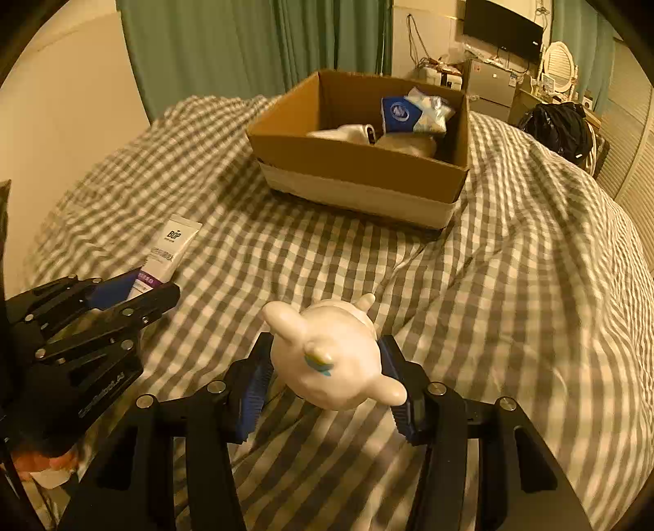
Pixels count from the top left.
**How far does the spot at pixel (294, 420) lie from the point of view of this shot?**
158 mm

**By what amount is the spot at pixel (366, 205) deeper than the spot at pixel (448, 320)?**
100 mm

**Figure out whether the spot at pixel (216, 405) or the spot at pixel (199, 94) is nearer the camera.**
The spot at pixel (216, 405)

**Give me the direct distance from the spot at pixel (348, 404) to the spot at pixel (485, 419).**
49 mm

